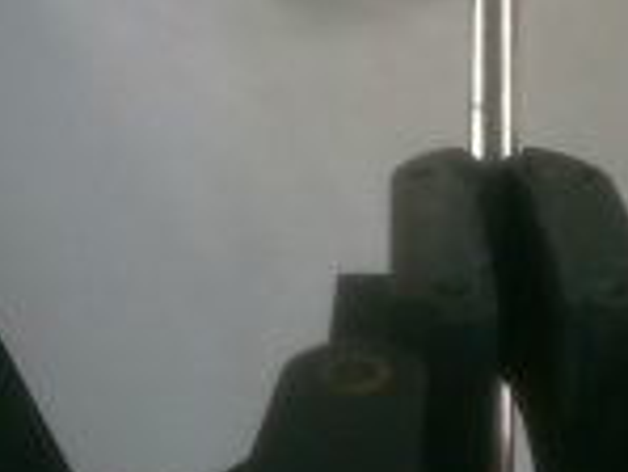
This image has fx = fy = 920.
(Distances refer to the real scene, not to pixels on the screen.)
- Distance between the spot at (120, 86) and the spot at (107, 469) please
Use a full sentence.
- Measured in 3D, the distance from the spot at (120, 86) to the spot at (107, 469) is 7.3 centimetres.
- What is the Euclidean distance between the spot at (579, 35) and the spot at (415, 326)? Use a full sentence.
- The actual distance between the spot at (579, 35) and the spot at (415, 326) is close to 12.1 centimetres.
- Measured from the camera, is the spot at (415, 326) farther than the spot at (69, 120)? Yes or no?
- No
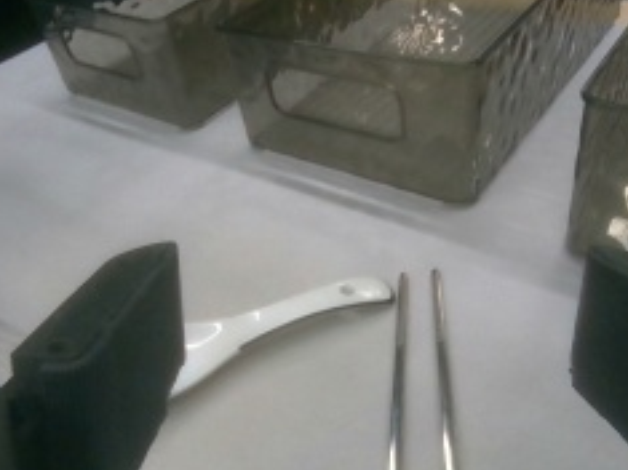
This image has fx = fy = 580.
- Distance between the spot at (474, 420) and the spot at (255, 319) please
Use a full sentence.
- Measured in 3D, the distance from the spot at (474, 420) to the spot at (255, 319) is 9.7 centimetres.
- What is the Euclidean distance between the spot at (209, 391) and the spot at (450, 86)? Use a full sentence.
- The actual distance between the spot at (209, 391) and the spot at (450, 86) is close to 16.1 centimetres.
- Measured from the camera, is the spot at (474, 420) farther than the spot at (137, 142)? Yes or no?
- No
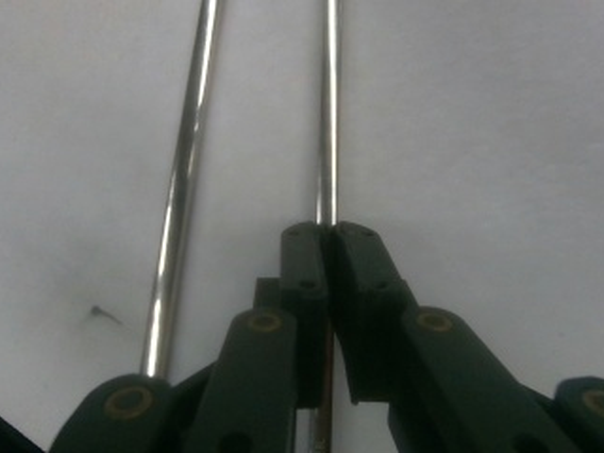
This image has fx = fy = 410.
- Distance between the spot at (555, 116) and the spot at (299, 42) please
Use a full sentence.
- Measured in 3D, the distance from the spot at (555, 116) to the spot at (299, 42) is 7.0 centimetres.
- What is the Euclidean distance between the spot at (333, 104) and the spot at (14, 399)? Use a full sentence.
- The actual distance between the spot at (333, 104) and the spot at (14, 399) is close to 12.7 centimetres.
